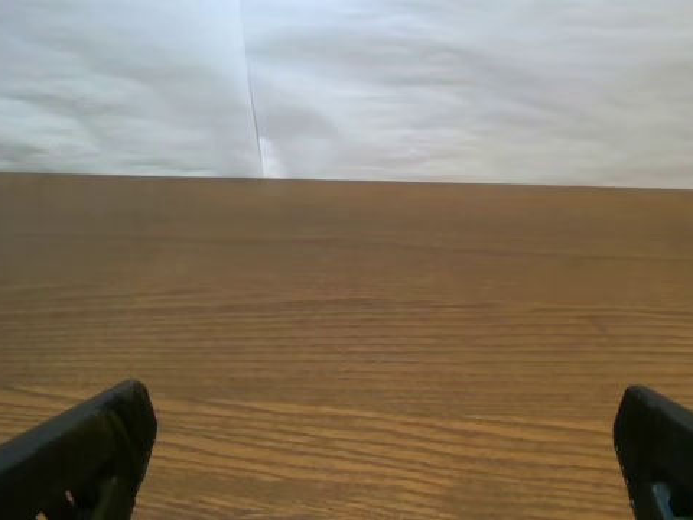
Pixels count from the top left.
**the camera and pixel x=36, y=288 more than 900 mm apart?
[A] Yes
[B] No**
[B]

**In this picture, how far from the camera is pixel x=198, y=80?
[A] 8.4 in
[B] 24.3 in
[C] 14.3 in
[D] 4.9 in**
[B]

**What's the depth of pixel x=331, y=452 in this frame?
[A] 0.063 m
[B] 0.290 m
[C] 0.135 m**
[B]

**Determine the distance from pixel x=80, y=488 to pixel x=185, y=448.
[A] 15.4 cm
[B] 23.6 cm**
[B]

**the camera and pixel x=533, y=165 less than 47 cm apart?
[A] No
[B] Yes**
[A]

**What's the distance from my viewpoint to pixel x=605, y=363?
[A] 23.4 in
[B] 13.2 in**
[B]

